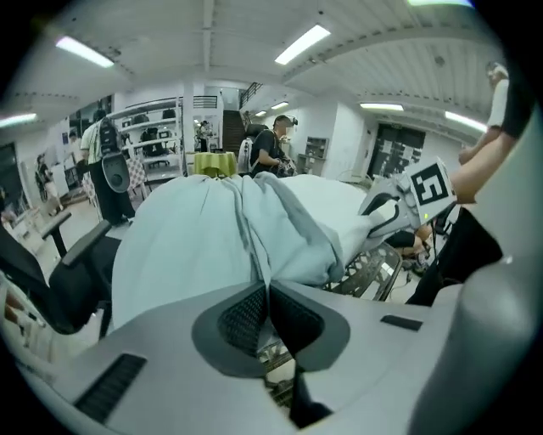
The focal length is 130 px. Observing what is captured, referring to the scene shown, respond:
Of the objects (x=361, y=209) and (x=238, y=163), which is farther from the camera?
(x=238, y=163)

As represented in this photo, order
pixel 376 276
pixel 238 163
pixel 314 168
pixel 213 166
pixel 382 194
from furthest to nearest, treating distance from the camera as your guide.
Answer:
pixel 314 168, pixel 213 166, pixel 238 163, pixel 376 276, pixel 382 194

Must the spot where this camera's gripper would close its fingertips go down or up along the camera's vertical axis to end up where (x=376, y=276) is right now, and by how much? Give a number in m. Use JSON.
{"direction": "down", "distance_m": 0.121}

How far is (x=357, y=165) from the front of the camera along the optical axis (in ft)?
13.071

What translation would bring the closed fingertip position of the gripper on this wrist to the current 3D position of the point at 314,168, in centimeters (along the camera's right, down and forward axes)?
(137.1, -155.9, 353.5)

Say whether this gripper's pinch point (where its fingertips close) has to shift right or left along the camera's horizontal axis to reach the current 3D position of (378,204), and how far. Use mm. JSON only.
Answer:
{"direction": "right", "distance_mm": 235}

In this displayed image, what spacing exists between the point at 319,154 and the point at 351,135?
1.310 metres

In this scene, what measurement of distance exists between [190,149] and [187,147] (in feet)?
0.318

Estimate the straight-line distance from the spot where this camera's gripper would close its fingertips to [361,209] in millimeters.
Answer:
254

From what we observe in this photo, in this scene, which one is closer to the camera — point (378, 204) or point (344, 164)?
point (378, 204)

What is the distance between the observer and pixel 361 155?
3822 mm

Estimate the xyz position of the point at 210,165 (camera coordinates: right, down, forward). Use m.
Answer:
(-0.818, -0.738, 1.629)

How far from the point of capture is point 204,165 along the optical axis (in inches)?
63.04

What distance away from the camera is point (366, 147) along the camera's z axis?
146.18 inches

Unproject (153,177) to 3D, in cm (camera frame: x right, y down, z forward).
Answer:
(-268.8, -92.5, 228.8)

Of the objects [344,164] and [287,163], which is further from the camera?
[344,164]

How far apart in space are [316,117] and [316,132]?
20.20 inches

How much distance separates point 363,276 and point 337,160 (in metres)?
4.201

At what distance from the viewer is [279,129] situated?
126.0cm

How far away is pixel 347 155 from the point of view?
11.754 ft

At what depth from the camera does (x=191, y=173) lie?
2836mm

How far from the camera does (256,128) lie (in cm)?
156.4

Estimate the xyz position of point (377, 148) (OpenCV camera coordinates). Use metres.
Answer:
(4.233, -2.734, 3.760)

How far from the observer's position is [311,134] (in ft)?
11.838

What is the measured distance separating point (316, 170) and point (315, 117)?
1744 mm

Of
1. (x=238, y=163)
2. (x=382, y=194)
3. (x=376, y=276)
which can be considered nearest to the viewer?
(x=382, y=194)

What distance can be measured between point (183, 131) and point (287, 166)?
2.895 metres
